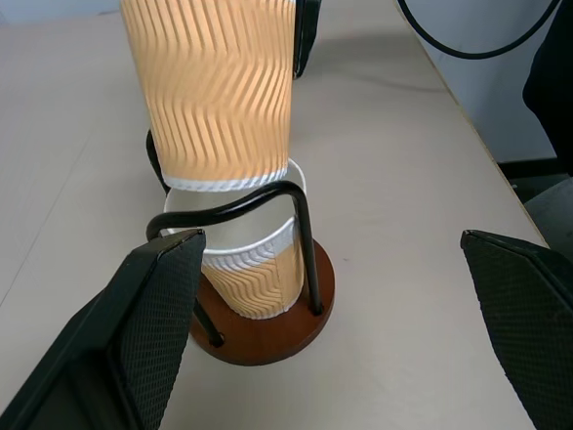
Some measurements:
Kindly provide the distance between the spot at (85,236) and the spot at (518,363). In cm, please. 31.9 centimeters
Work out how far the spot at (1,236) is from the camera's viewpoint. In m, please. 0.328 meters
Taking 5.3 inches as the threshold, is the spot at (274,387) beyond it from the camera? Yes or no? yes
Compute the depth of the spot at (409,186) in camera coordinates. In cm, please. 30.9 centimeters
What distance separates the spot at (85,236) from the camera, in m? 0.316 meters
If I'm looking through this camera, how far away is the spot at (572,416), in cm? 6.2 centimeters
